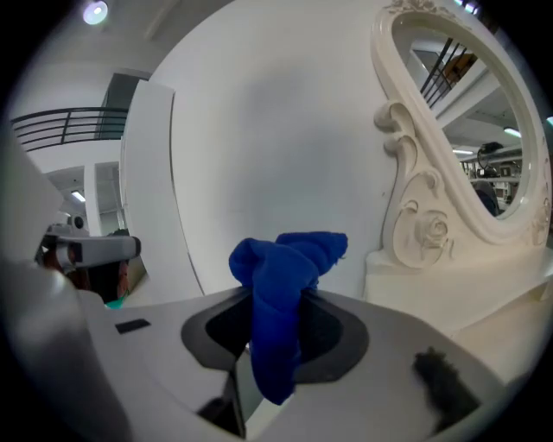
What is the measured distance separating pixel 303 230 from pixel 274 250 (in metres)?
0.229

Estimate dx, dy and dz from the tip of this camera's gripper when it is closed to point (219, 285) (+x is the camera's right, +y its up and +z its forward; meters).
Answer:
(-0.280, -0.258, 0.472)

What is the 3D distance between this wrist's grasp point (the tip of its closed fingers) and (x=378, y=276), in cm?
23.8

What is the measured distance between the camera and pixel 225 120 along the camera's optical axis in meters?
0.339

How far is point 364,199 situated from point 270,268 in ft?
0.806

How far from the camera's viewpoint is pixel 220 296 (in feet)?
0.256

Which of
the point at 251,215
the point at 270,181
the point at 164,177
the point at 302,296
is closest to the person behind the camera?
the point at 302,296

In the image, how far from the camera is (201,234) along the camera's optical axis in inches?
21.31

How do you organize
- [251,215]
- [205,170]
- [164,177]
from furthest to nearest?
[164,177] → [205,170] → [251,215]

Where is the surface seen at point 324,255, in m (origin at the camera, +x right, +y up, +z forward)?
(0.035, -0.025, 0.092)

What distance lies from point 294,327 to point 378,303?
171mm

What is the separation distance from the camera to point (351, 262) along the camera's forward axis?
27.1cm

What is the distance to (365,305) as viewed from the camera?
63 mm

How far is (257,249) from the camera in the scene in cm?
9.8

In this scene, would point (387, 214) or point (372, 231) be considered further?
point (372, 231)

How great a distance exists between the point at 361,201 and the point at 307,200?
117mm

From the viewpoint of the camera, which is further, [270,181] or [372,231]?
[270,181]

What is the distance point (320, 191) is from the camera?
0.273 metres

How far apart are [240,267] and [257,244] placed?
0.023m

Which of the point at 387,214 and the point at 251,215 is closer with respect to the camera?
the point at 387,214

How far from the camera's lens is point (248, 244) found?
10.2 centimetres

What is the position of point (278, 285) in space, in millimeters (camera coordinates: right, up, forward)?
(1, -40, 79)

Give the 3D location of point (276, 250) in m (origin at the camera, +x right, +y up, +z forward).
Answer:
(-0.001, -0.020, 0.092)

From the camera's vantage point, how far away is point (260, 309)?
7.9 centimetres

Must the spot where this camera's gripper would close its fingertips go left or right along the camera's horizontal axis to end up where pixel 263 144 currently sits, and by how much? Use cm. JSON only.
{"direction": "left", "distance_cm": 3.1}

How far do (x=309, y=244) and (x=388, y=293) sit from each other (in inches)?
8.09

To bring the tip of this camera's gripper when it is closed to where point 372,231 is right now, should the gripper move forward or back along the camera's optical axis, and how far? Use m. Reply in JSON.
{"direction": "forward", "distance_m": 0.129}
